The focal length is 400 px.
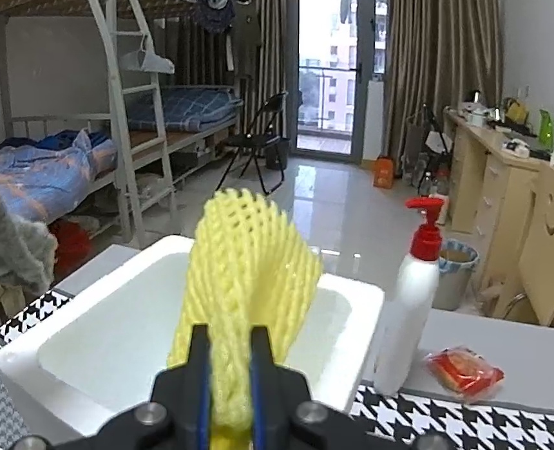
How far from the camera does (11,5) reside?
1625mm

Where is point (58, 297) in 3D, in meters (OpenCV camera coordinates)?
(-0.297, 0.100, 0.475)

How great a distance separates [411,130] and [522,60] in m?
1.194

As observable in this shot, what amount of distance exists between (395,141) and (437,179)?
841 millimetres

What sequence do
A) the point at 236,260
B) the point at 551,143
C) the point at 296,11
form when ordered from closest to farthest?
the point at 236,260
the point at 551,143
the point at 296,11

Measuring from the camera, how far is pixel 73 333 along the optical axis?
0.204 m

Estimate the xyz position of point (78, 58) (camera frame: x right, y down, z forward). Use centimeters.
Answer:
(-154.8, -135.8, 268.1)

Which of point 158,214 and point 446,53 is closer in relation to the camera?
point 158,214

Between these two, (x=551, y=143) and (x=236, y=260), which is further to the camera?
(x=551, y=143)

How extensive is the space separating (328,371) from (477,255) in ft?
5.726

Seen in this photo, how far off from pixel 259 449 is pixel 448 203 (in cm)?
288.6

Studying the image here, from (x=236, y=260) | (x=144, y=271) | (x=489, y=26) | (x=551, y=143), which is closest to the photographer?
(x=236, y=260)

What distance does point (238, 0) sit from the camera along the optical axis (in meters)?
3.268

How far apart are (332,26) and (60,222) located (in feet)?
10.126

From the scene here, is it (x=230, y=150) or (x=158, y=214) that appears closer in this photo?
(x=158, y=214)

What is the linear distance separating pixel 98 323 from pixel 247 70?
3.619 m

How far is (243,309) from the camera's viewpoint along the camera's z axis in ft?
0.386

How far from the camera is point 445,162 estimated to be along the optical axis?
286.6 centimetres

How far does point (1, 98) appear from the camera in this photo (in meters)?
2.031

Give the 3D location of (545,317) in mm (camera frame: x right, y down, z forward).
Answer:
(804, 261, 947)

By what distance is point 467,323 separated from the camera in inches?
18.59

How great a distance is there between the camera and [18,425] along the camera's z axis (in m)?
0.279

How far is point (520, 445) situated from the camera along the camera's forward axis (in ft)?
0.956
